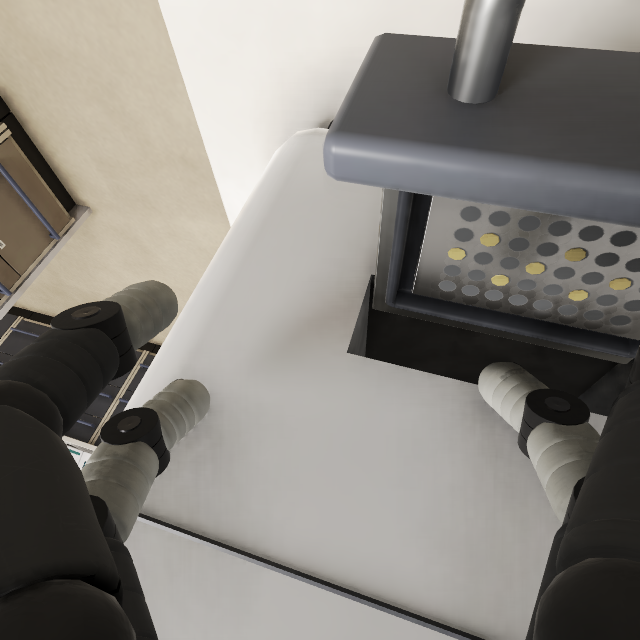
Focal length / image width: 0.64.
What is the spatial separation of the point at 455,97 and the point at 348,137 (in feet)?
0.09

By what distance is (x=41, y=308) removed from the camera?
11.463ft

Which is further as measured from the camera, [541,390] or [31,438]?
[541,390]

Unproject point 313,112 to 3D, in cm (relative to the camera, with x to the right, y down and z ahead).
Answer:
(-0.4, -14.3, 28.7)

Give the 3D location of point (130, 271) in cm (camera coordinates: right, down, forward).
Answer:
(-112.9, -28.9, 248.2)

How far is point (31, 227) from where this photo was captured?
1.79m

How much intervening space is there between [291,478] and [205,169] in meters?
1.66

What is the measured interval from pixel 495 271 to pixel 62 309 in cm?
386.3

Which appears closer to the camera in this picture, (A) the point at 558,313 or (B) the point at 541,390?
(B) the point at 541,390

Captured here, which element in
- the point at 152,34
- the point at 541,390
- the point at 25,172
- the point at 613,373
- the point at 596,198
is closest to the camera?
the point at 596,198

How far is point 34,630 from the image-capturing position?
38mm

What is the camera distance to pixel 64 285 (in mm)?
2951

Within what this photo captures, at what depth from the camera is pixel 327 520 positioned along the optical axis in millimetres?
138

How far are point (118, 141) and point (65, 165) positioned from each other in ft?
1.33

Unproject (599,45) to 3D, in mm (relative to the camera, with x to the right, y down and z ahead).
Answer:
(140, -138, 209)

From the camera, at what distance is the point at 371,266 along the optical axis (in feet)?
0.64

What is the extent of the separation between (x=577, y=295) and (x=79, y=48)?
1715 mm

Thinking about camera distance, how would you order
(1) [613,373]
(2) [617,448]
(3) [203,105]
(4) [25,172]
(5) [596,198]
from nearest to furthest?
(2) [617,448]
(5) [596,198]
(1) [613,373]
(3) [203,105]
(4) [25,172]

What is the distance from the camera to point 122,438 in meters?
0.12

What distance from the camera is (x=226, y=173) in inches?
14.08

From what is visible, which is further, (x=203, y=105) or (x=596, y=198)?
(x=203, y=105)

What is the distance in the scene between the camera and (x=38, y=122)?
1.68 m
